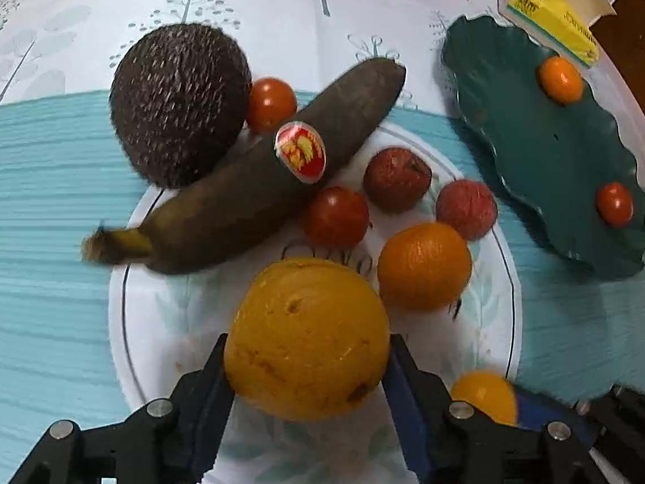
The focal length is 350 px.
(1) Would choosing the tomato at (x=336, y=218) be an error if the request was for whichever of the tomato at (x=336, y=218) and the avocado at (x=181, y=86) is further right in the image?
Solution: no
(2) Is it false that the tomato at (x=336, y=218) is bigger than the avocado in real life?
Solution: yes
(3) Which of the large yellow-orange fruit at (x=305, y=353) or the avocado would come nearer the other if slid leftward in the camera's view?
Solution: the large yellow-orange fruit
